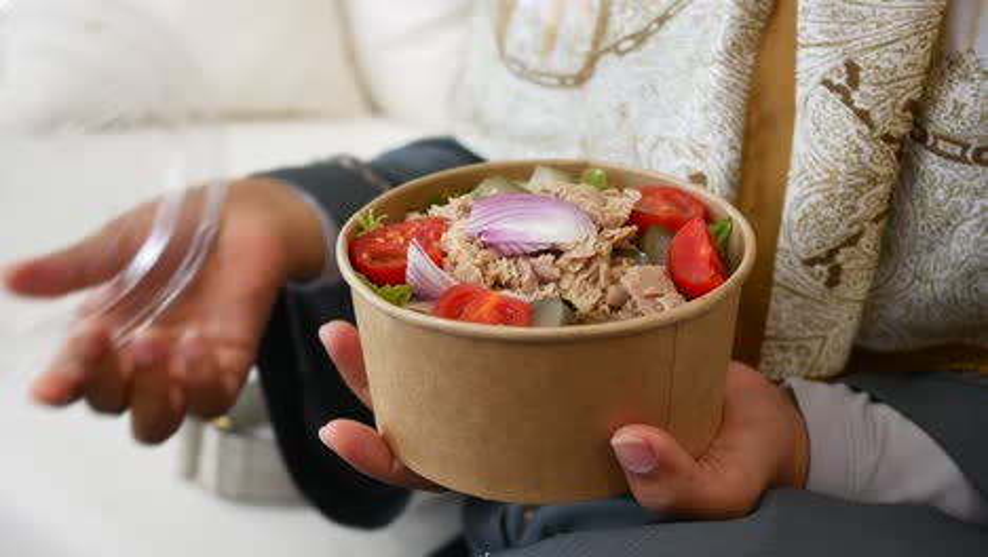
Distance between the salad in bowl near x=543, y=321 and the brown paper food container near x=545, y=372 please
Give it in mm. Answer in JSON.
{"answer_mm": 18}
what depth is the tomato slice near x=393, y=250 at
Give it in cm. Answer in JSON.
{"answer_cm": 53.6}
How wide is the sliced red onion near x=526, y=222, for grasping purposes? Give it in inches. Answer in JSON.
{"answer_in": 0.8}
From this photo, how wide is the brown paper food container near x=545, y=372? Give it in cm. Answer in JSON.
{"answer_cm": 12.8}
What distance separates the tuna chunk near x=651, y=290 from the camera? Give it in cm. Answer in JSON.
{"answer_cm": 51.0}
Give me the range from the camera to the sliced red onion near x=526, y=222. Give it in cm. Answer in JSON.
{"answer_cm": 52.6}
